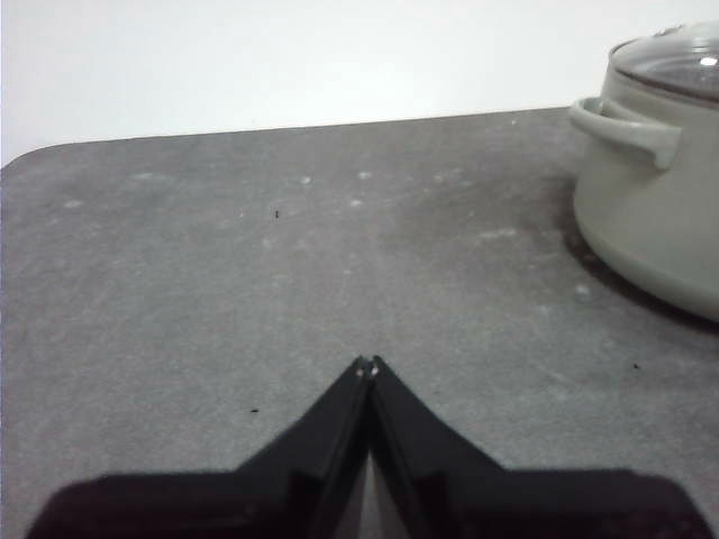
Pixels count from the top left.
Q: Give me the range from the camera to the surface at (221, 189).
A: About 540mm from the camera.
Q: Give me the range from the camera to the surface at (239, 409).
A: About 280mm from the camera.
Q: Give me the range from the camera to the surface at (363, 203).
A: About 498mm from the camera.
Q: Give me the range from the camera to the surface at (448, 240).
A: About 428mm from the camera.
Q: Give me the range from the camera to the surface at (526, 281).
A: About 373mm from the camera.
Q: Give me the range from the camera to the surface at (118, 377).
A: About 304mm from the camera.
